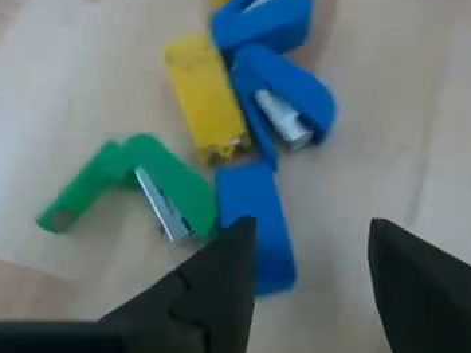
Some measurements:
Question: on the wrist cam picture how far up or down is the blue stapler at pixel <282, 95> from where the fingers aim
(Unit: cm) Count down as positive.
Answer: -2.6

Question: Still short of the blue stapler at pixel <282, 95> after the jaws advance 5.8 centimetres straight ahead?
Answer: No.

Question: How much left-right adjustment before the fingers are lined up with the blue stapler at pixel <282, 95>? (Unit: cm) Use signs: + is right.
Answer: -0.8

